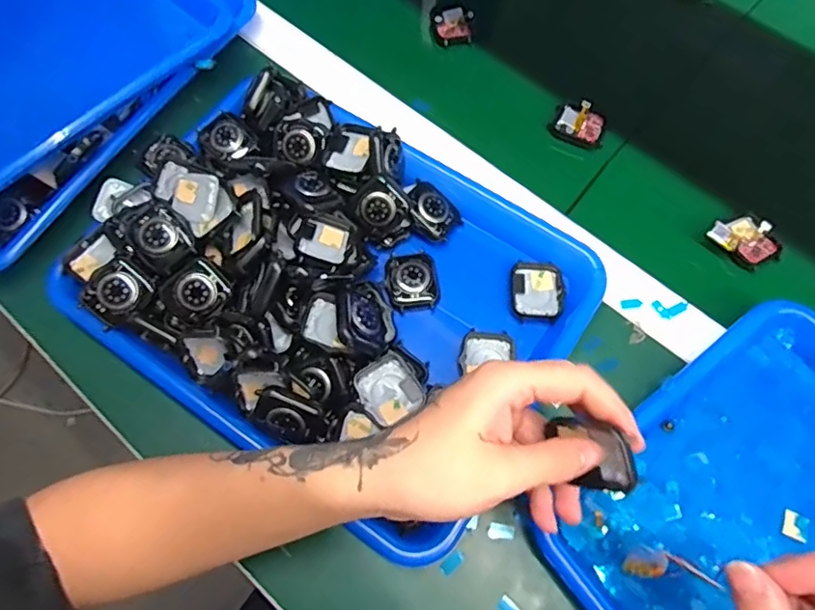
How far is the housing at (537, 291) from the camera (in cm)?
41.9
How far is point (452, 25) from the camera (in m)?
0.530
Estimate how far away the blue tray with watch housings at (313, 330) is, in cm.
39.6
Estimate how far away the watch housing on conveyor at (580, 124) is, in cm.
48.9
